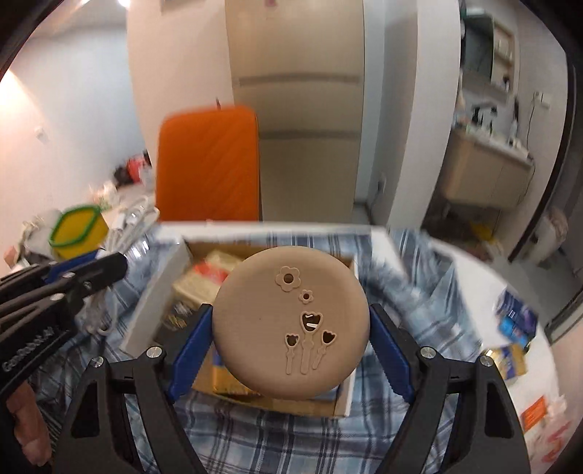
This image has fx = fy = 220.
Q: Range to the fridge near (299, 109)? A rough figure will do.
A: 30 inches.
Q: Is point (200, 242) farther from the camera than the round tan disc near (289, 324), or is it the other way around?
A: Point (200, 242), it's more distant.
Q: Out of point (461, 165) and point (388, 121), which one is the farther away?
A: The farther one is point (388, 121).
